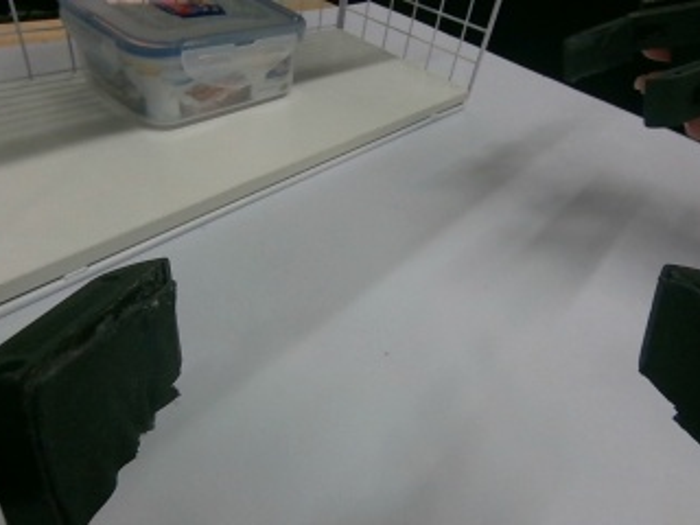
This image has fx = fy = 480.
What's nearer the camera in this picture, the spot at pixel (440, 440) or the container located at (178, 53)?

Looks like the spot at pixel (440, 440).

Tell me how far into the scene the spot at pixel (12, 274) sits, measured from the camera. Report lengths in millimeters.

185 millimeters or so.

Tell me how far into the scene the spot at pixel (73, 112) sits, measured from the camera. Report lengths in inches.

About 10.8 inches from the camera.

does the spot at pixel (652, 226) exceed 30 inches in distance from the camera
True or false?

false

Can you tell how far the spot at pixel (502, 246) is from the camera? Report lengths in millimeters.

276 millimeters.

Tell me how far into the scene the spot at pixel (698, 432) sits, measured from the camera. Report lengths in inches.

It's roughly 3.0 inches from the lens.

